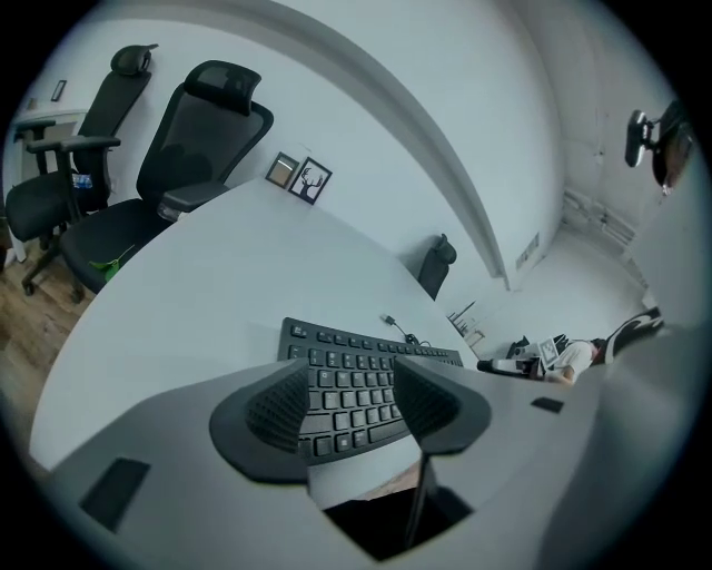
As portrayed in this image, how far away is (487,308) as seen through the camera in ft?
7.63

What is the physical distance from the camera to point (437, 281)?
1.32m

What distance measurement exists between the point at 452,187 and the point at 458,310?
165.2cm

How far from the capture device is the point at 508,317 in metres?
2.05

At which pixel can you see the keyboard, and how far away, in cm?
(346,346), 15.1 cm

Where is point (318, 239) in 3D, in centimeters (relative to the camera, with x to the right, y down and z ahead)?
(-11.2, -13.5, 49.8)

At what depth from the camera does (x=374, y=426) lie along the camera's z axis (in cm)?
13.7

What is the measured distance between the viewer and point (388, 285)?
575 mm

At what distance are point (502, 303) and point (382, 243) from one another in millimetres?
2525

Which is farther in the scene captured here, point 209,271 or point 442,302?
point 442,302

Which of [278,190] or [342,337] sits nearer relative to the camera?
[342,337]

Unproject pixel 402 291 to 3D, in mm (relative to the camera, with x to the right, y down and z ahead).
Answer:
(179, 28, 626)

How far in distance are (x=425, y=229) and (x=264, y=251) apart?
3.772 ft

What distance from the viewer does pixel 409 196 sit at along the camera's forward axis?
961mm

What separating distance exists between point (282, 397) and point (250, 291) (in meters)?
0.18

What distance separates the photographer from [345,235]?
72.7 cm

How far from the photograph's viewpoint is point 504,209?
105.3 cm

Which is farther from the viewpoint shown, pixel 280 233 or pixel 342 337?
pixel 280 233
